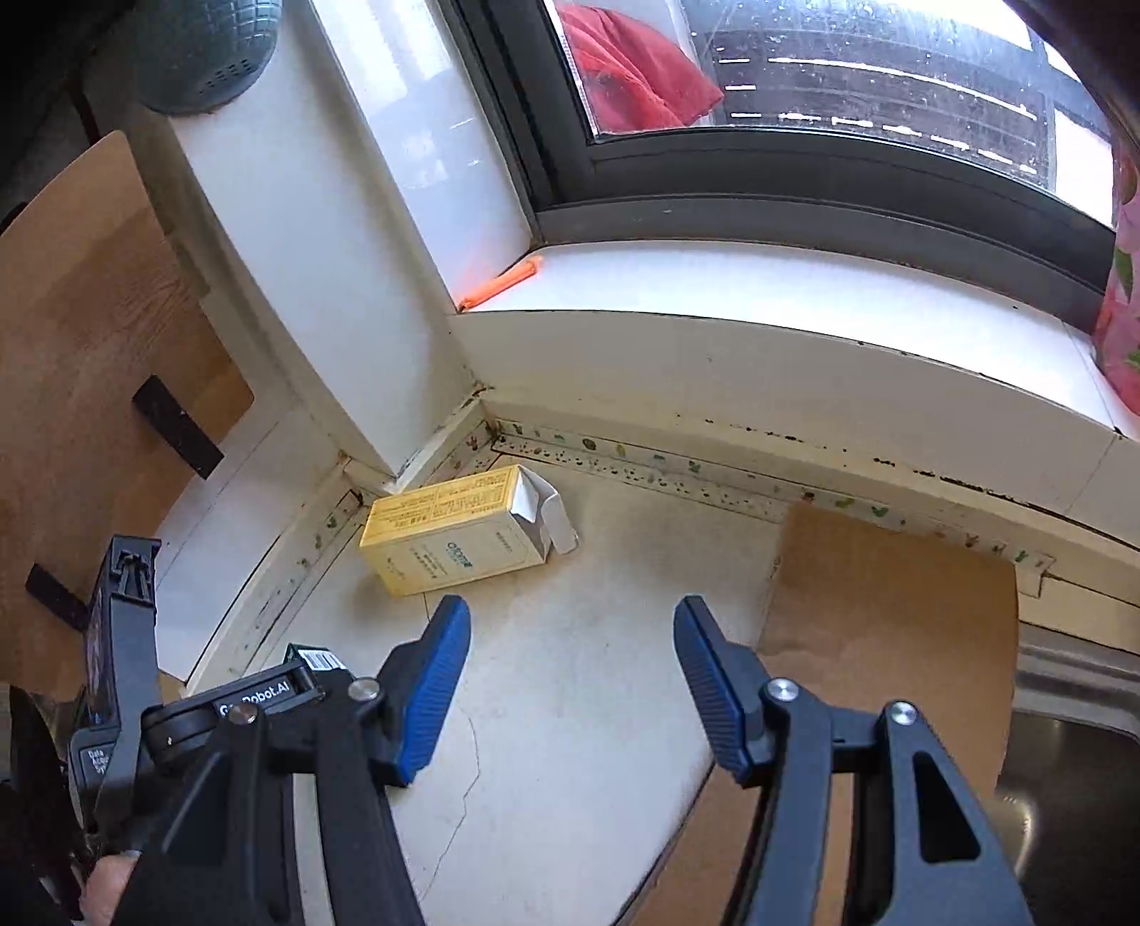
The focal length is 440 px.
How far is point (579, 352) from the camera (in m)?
0.265
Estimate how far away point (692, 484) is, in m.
0.277
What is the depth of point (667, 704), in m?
0.198
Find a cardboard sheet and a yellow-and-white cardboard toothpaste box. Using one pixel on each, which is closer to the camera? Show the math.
Cardboard sheet: pixel (876, 615), depth ≈ 17.9 cm
Yellow-and-white cardboard toothpaste box: pixel (492, 522), depth ≈ 23.8 cm
Depths: 17.9 < 23.8
Answer: cardboard sheet
